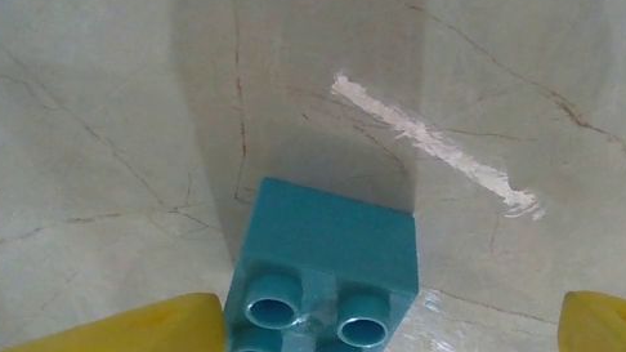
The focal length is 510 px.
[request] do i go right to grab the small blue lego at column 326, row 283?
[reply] no
